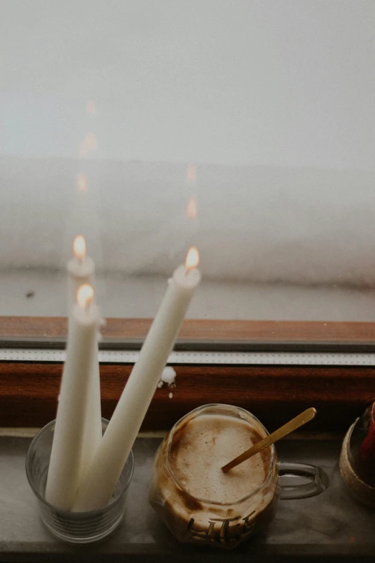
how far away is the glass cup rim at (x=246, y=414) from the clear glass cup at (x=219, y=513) About 91 mm
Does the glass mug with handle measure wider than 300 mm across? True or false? False
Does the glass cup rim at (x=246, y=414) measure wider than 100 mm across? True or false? False
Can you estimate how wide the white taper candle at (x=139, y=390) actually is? About 18 mm
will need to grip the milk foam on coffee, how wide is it About 77 mm
